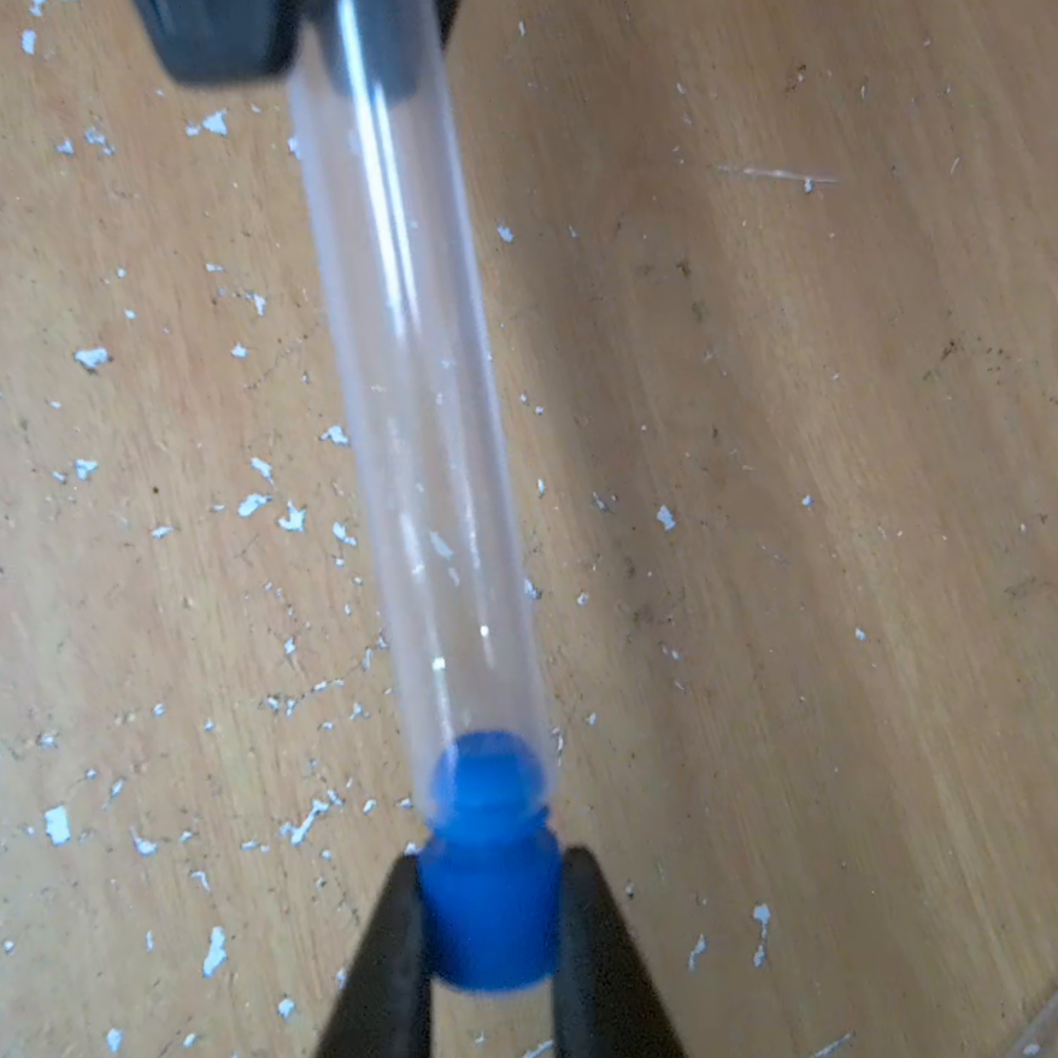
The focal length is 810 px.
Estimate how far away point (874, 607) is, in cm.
28.5
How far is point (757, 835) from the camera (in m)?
0.26
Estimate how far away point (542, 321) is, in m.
0.27
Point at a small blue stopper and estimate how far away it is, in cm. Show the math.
Position in the image: (494, 923)
Edge pixels: (418, 862), (560, 862)
Size in the image = 560 - 418 = 142 px
True size ≈ 1.5 cm
Depth = focal length · true size / size in the image = 810 · 1.5 / 142 = 8.6 cm
